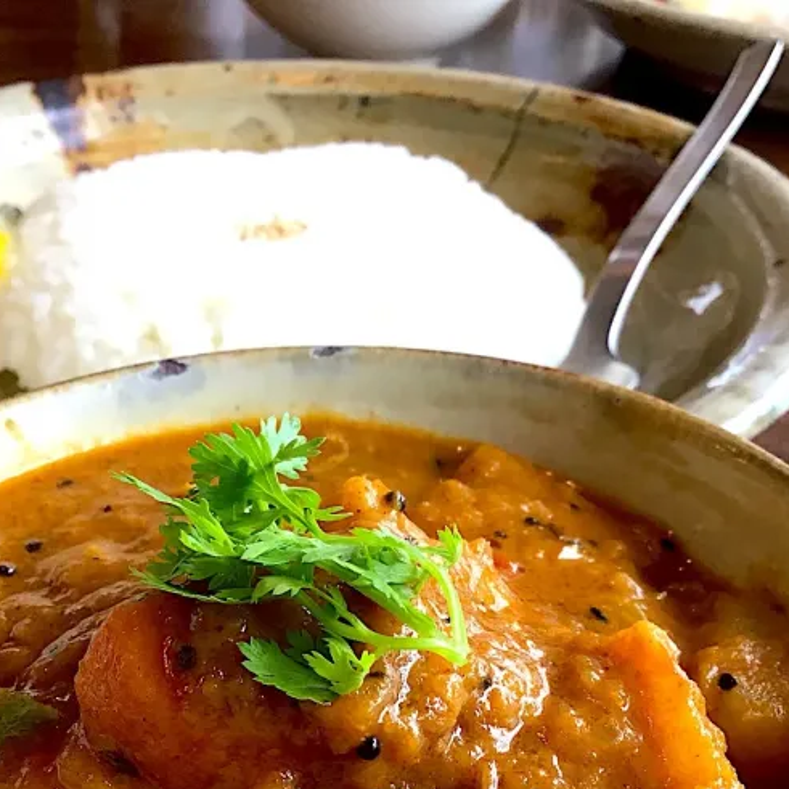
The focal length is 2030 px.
est. distance the metal spoon @ [662, 217] to the cilantro sprig @ [298, 563] (inches): 7.1
the cilantro sprig size along longest axis (inches): 1.8
the cilantro sprig/the metal spoon farther from lens: metal spoon
